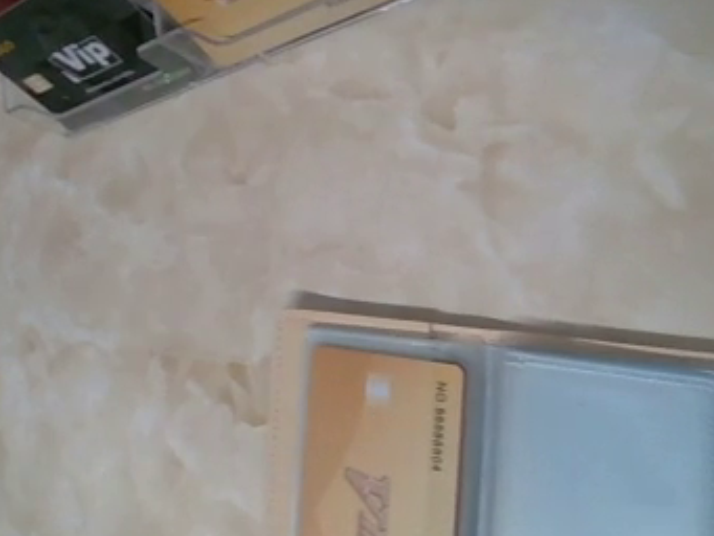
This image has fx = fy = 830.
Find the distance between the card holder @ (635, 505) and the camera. Approximately 206 millimetres.
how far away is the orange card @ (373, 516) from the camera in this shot Approximately 248 millimetres.
